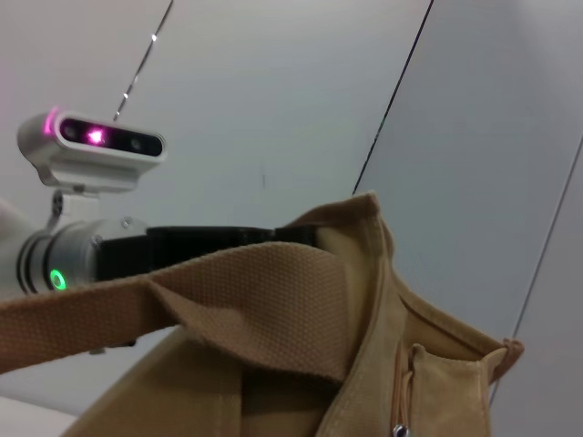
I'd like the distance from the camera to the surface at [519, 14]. roughly 84.1 cm
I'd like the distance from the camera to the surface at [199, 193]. roughly 83.1 cm
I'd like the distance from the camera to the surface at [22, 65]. roughly 71.6 cm
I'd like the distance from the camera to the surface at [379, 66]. roughly 95.0 cm
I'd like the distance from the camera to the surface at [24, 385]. roughly 74.1 cm
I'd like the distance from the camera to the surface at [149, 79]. roughly 78.5 cm
